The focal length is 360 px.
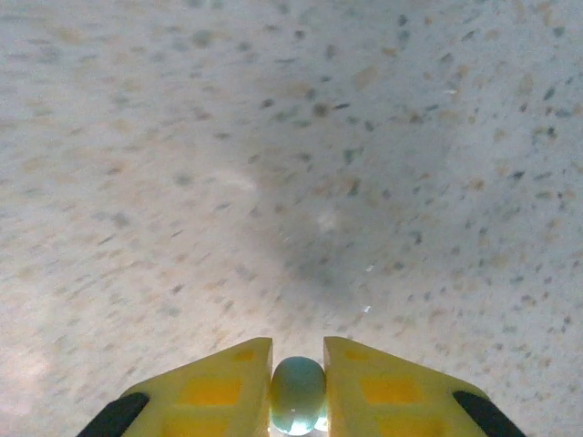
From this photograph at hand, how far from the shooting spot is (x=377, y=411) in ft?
0.19

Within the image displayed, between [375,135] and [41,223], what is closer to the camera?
[375,135]

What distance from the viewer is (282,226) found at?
0.10m

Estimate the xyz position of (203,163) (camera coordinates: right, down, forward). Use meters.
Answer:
(-0.023, -0.015, 0.091)

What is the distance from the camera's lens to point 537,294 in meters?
0.10

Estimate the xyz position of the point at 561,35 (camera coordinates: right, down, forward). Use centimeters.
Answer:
(5.0, -3.5, 6.5)

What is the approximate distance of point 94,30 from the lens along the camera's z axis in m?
0.08

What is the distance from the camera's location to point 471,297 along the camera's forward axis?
0.10 m

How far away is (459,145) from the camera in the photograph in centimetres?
7.9

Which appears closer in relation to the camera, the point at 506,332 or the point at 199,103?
the point at 199,103

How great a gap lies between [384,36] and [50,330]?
16.0 cm

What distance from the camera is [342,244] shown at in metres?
0.10

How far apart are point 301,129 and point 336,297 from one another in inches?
2.11

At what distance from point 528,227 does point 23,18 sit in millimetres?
126

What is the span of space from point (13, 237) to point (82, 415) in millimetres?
117

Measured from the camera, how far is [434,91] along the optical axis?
74 millimetres

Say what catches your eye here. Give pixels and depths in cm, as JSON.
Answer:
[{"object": "earbud", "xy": [298, 394], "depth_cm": 8.6}]

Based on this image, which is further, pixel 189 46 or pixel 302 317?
pixel 302 317
